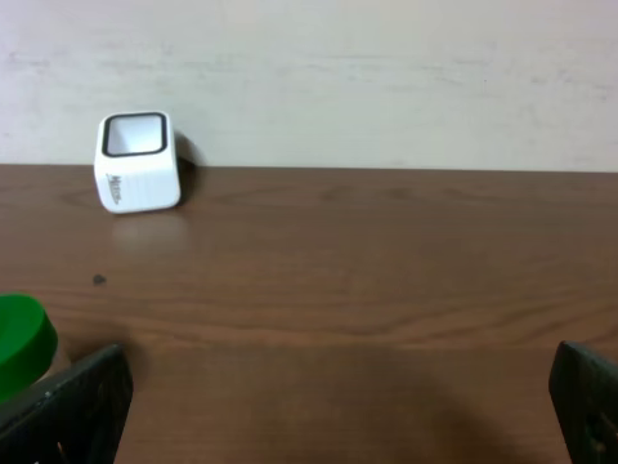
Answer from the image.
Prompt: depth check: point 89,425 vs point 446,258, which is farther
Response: point 446,258

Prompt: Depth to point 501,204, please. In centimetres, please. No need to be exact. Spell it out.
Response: fifty-one centimetres

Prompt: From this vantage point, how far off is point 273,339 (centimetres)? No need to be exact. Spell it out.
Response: thirty-three centimetres

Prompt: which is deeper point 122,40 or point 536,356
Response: point 122,40

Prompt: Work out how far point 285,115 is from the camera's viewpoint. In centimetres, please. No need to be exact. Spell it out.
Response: fifty-eight centimetres

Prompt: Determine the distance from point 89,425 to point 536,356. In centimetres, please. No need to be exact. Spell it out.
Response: thirty-one centimetres

